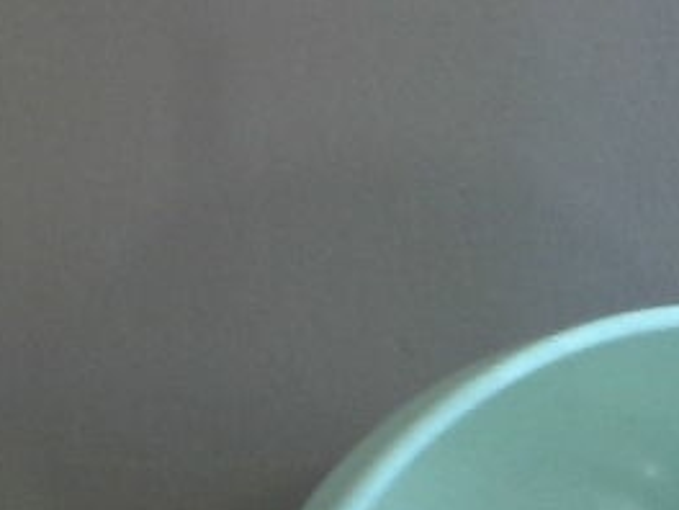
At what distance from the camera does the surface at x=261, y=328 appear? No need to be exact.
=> It's roughly 22 centimeters from the lens.
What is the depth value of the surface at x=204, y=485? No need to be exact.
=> Roughly 22 centimeters from the viewpoint.
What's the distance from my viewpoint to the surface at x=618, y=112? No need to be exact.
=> 24 centimeters or so.
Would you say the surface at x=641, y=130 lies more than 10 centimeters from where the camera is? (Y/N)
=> Y
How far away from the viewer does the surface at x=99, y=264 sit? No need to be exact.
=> About 21 centimeters from the camera.
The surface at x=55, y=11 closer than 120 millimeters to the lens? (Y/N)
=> N
